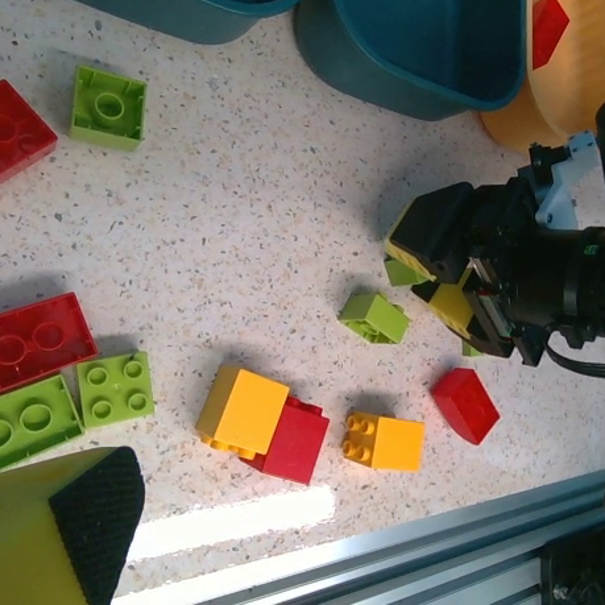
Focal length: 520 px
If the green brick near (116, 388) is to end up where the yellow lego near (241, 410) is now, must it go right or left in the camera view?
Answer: right
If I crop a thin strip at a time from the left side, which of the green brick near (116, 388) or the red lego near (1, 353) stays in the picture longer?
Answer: the green brick
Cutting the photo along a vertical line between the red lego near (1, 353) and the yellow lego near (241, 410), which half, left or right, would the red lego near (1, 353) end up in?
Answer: left
